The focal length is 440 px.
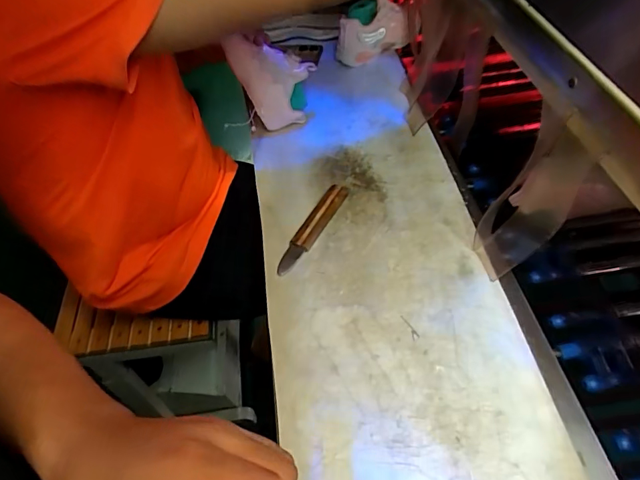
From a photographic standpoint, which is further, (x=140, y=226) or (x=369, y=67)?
(x=369, y=67)

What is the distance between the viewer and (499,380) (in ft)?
1.488

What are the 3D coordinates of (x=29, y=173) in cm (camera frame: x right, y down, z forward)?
(-35.2, -8.1, 52.9)

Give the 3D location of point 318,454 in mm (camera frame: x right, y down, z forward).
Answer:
(-1, 201, 420)

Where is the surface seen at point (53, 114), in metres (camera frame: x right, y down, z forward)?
(-0.287, -0.135, 0.468)

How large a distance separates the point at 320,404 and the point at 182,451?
241mm

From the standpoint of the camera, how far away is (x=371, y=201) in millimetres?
629

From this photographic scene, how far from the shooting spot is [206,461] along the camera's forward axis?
0.229 metres

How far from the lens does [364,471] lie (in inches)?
16.14

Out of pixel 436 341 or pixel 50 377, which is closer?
pixel 50 377

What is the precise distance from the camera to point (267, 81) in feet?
2.099

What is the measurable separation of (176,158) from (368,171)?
282 millimetres

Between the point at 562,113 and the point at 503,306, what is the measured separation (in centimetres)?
21.4

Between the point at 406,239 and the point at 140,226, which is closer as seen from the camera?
the point at 406,239

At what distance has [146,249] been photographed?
667 mm

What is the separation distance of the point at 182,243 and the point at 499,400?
0.501m

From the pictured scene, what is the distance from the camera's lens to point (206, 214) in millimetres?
731

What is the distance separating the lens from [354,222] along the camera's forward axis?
60.9 centimetres

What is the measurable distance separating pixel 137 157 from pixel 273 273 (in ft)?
0.767

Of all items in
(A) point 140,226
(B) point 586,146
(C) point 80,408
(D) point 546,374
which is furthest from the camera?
(A) point 140,226

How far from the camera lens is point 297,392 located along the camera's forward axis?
1.503ft

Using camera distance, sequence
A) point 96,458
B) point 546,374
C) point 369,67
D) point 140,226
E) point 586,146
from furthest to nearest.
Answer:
1. point 369,67
2. point 140,226
3. point 546,374
4. point 586,146
5. point 96,458

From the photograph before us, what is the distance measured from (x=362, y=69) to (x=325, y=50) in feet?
0.338
